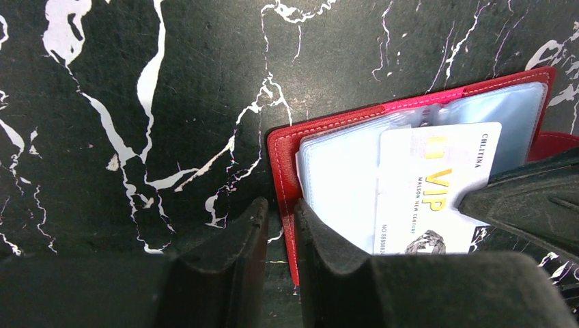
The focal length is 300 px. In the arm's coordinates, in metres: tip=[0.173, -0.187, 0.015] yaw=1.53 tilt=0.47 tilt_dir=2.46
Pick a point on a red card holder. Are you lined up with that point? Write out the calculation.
Red card holder: pixel (284, 139)
Where the gripper would land: (279, 201)
Gap right in the picture ≈ 0.003 m
Gap up in the picture ≈ 0.034 m
Picture right, in the arm's axes = (cos(yaw), sin(yaw)) = (cos(1.53), sin(1.53)) = (0.041, 0.999)
Picture up, in the arm's axes = (-sin(yaw), cos(yaw)) = (-0.999, 0.041)
Move = gap right × picture right + gap up × picture up = 0.003 × (0.041, 0.999) + 0.034 × (-0.999, 0.041) = (-0.034, 0.004) m
Target = tip + move = (0.173, -0.187) + (-0.034, 0.004) = (0.139, -0.183) m
Length of the move = √((-0.034)² + 0.004²) = 0.034 m
Lined up (within 0.02 m)? 0.034 ≥ 0.02, so no
